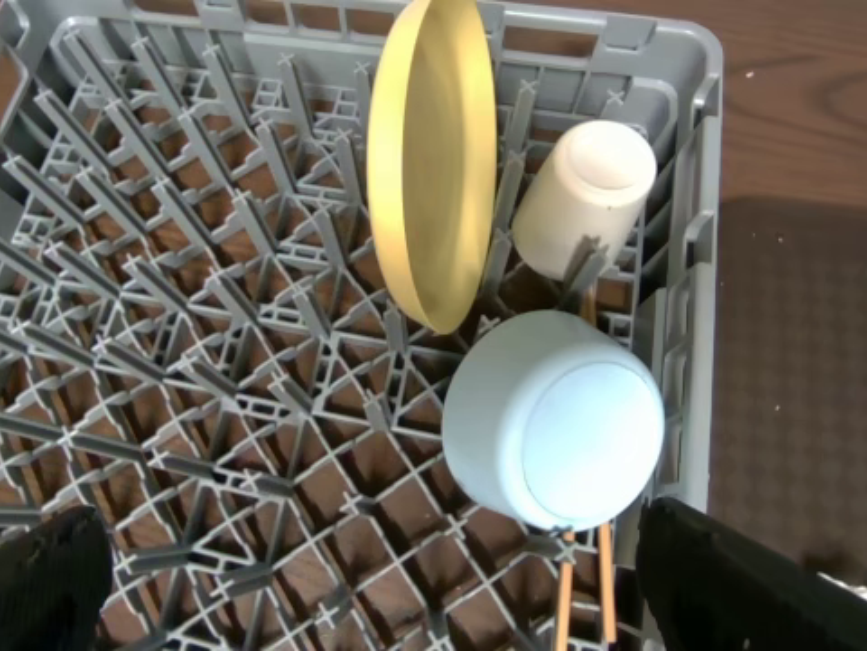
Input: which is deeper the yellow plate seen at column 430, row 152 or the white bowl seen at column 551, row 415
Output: yellow plate
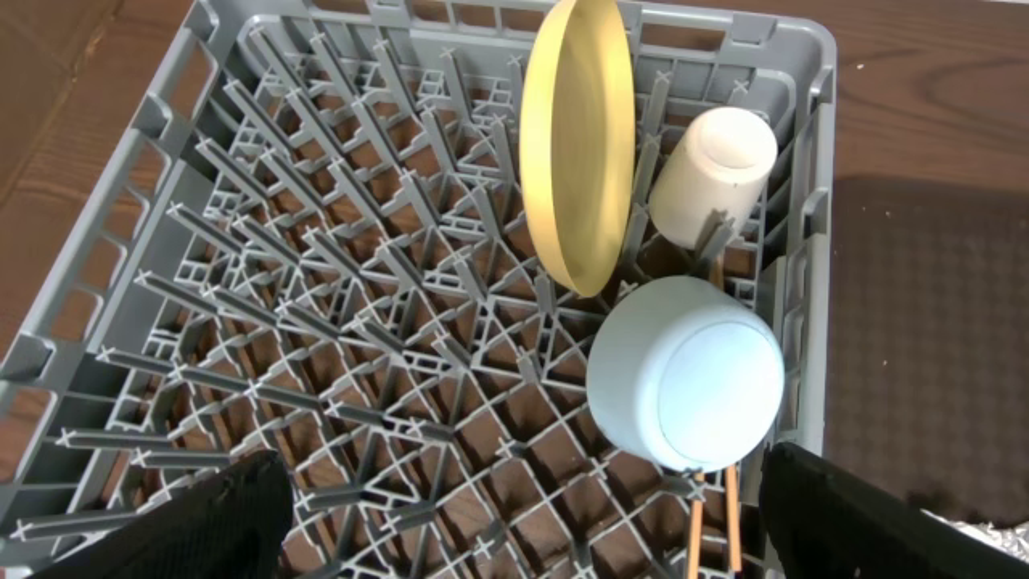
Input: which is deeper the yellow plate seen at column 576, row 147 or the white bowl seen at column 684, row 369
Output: yellow plate
